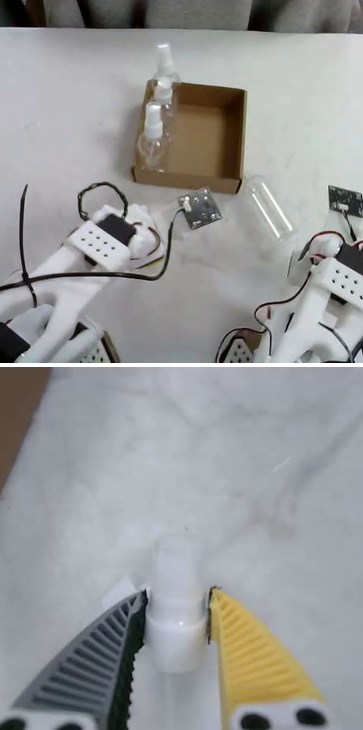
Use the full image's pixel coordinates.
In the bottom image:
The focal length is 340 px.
From where the picture was taken, the desk at pixel (305, 458) is about 131 millimeters away.
Going straight from the point at (186, 627) to the desk at pixel (305, 458) covers 79 millimeters.
The camera is separated from the point at (97, 440) by 146 millimeters.
The distance between the camera and the point at (145, 411) comes out to 140 millimeters.
Seen from the camera, the point at (318, 659) lies at a depth of 144 millimeters.
From the lens, the point at (246, 437) is about 134 millimeters away.
The 3D distance between the point at (203, 617) and the point at (246, 437) comes to 72 millimeters.
The scene depth at the point at (186, 627) is 126 millimeters.
